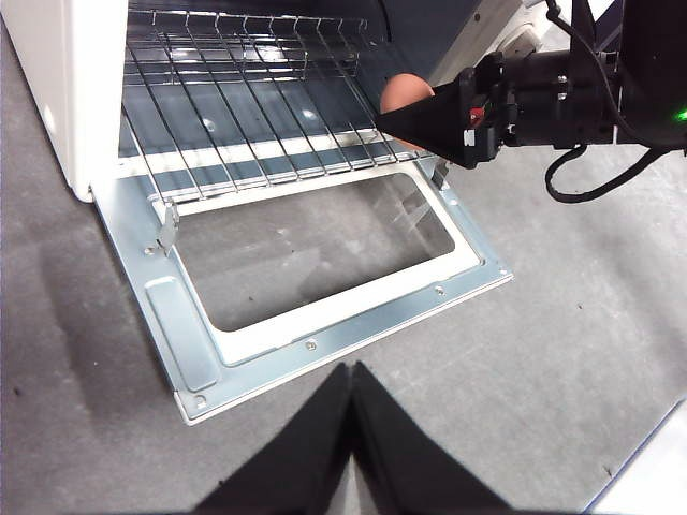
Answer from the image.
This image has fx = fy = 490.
[request] Measured from the camera, is the egg at (x=404, y=94) farther than the surface at (x=40, y=243)?
[reply] Yes
[request] please estimate depth for the open door at (x=321, y=321)
Answer in metres. Answer in a sentence.
[reply] The estimated depth of the open door at (x=321, y=321) from the camera is 0.33 meters.
[request] Which sits further from the lens, the surface at (x=56, y=175) or the surface at (x=583, y=100)? Answer in a sentence.
[reply] As for the surface at (x=583, y=100) and the surface at (x=56, y=175), the farther away is the surface at (x=56, y=175).
[request] depth of the surface at (x=369, y=363) relative to the surface at (x=141, y=396), how much more
Answer in metres. Answer in a sentence.
[reply] The depth offset of the surface at (x=369, y=363) relative to the surface at (x=141, y=396) is 0.08 meters.
[request] Does the surface at (x=551, y=472) fall at a range of less than 0.62 meters from the camera?
[reply] Yes
